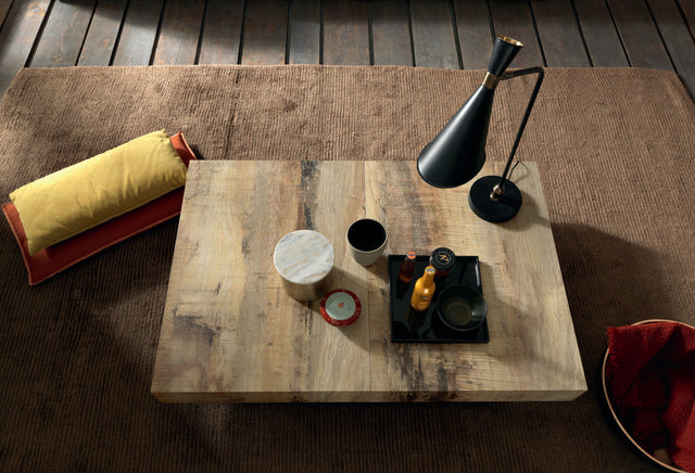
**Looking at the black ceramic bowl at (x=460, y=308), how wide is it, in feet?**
0.4 feet

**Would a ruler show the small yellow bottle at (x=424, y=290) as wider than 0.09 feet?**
yes

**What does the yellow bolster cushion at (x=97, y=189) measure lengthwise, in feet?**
1.9 feet

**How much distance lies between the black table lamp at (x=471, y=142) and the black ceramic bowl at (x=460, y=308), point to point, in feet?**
1.6 feet

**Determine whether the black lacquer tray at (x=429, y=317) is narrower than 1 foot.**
yes

